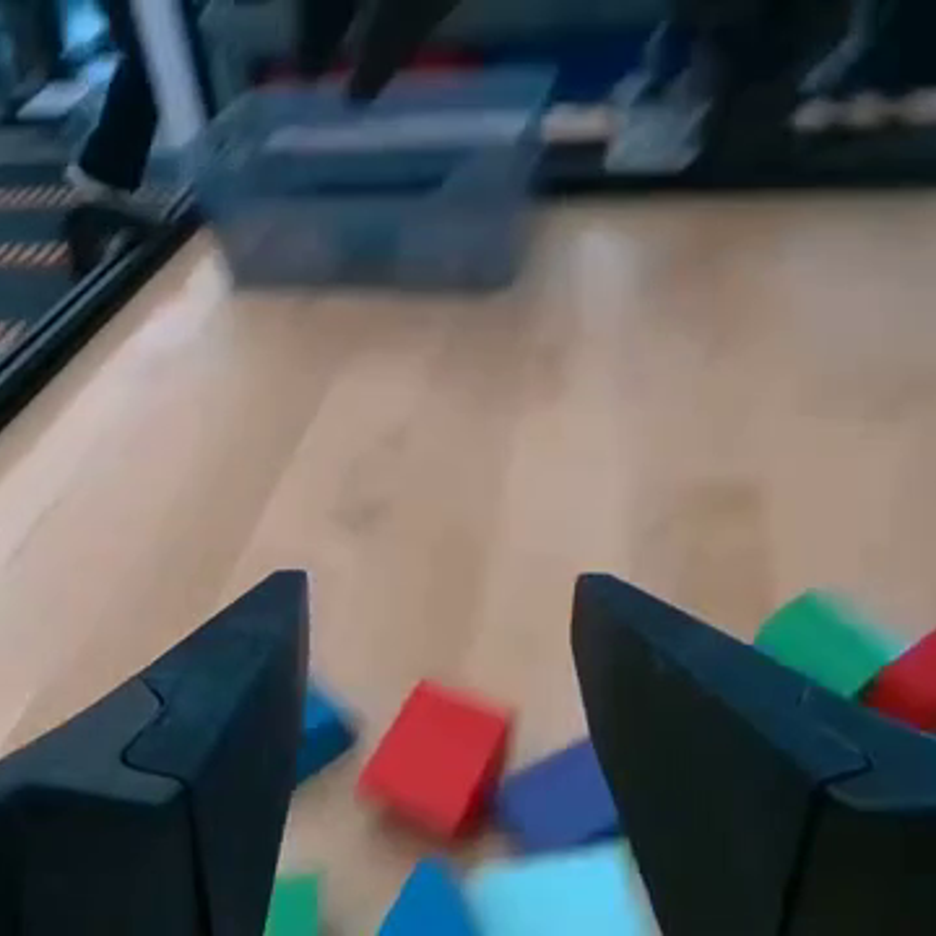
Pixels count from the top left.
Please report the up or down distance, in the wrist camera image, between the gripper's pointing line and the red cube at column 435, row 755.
Target offset 8.9cm down.
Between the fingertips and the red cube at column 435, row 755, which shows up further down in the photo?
The red cube at column 435, row 755 is further down in the photo.
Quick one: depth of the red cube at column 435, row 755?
I'd say 22.1cm.
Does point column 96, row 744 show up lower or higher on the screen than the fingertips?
In the photo, point column 96, row 744 appears lower than the fingertips.
